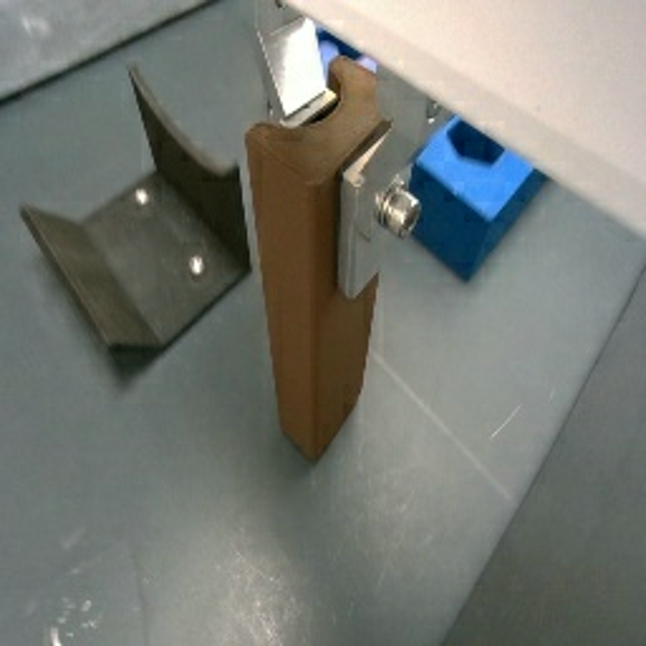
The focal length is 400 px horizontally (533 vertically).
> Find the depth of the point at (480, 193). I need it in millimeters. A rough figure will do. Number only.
265
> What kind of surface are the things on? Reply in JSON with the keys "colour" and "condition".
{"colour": "grey", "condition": "smooth and slightly shiny, with some scratches and scuff marks"}
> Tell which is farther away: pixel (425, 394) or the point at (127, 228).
point at (127, 228)
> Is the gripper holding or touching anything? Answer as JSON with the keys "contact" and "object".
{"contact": "appears to be holding", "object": "a long brown piece with a curved notch in its top, between metal brackets"}
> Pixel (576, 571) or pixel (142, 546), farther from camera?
pixel (142, 546)
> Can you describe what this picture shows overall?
A tall brown piece with a curved notch in its top stands out in the middle, with shiny metal brackets and a bolt at its upper end. To the left is a dark, bent holder with two bright screw heads, and to the right is a blue block with an angular hole in its top. A pale panel cuts across the upper right corner, and everything is seen against a grey surface.
